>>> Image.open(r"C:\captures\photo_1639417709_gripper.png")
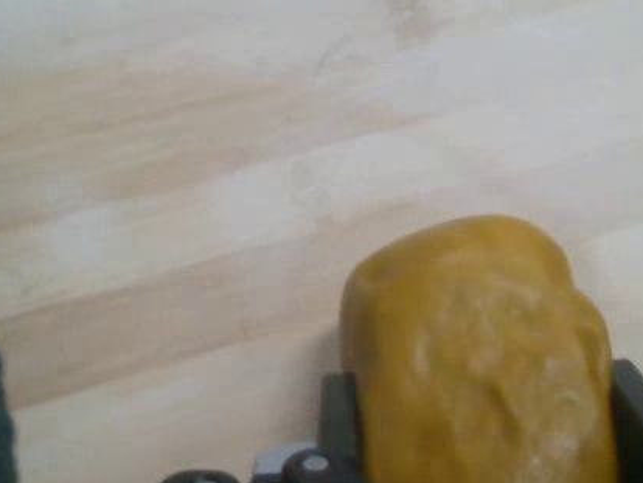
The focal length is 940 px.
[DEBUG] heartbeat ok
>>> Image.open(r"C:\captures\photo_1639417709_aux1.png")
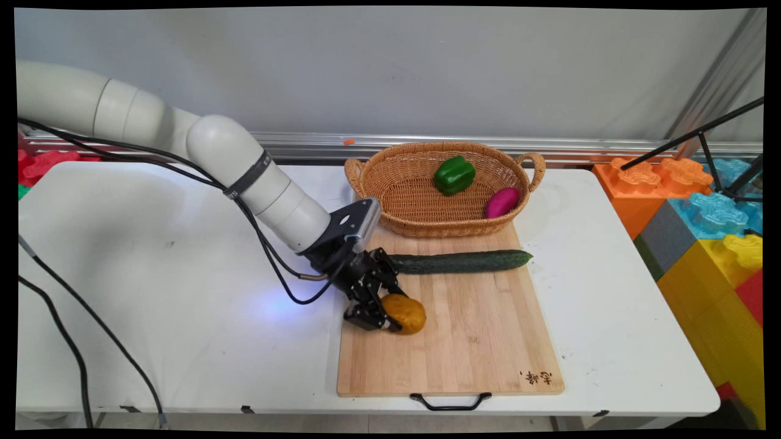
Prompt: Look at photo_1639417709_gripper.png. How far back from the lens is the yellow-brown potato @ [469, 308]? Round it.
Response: About 16 cm

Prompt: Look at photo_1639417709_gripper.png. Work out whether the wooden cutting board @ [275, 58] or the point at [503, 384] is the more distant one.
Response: The wooden cutting board @ [275, 58]

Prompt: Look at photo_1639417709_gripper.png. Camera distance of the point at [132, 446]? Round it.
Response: About 21 cm

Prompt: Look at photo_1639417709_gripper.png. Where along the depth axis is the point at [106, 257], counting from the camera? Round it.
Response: About 23 cm

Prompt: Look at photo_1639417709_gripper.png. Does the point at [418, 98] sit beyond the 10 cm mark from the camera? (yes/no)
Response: Yes

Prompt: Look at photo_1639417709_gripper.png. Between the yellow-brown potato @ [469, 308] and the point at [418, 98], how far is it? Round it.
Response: About 11 cm

